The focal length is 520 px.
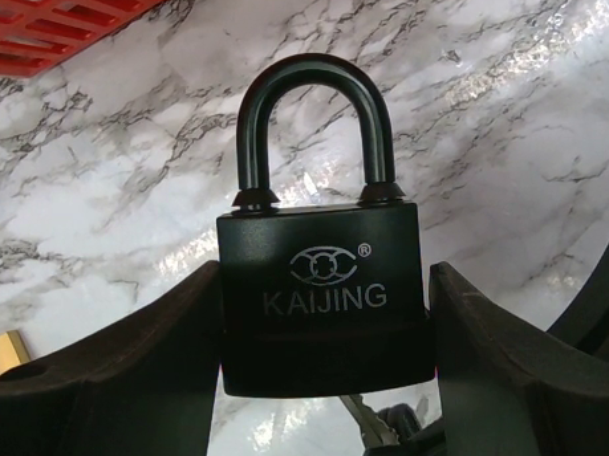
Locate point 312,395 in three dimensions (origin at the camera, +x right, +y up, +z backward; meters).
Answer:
(0.002, -0.042, -0.132)

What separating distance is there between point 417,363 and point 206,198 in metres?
0.18

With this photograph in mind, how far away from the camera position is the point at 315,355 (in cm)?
13.1

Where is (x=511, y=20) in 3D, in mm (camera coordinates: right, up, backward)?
(103, 103, -245)

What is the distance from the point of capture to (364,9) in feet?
0.85

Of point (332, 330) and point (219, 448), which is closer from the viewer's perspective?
point (332, 330)

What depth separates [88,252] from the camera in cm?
30.1

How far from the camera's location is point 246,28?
10.70 inches

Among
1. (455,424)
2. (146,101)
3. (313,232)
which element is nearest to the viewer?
(455,424)

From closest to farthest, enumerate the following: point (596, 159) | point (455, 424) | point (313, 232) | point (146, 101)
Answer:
point (455, 424), point (313, 232), point (596, 159), point (146, 101)

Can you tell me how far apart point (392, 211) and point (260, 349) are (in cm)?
4.8

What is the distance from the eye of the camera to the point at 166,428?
0.10 metres

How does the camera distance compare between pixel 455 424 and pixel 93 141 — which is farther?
pixel 93 141

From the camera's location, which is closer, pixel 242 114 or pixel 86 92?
pixel 242 114

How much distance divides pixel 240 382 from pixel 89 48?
9.03 inches

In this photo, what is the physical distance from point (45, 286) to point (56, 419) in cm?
27.1

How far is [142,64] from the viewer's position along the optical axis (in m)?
0.28

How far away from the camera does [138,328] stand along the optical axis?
100mm

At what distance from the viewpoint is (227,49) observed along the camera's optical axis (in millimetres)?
275

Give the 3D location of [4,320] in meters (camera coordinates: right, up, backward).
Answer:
(-0.171, -0.053, -0.315)

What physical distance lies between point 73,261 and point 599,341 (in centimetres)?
27.2

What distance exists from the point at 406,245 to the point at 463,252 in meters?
0.14

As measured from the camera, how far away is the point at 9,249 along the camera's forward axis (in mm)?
310
